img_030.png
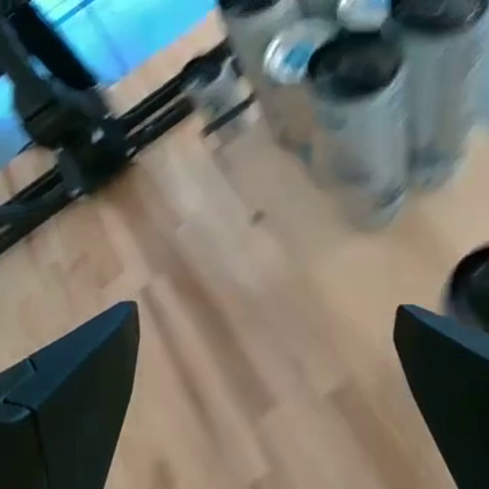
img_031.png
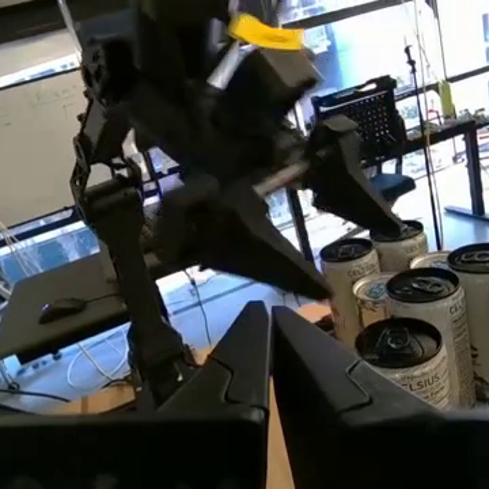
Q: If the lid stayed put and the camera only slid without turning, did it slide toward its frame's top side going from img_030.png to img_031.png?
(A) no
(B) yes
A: (B) yes
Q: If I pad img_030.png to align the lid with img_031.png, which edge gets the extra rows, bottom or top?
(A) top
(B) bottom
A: (A) top
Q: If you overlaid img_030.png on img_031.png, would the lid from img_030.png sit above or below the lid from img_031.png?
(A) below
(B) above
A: (B) above
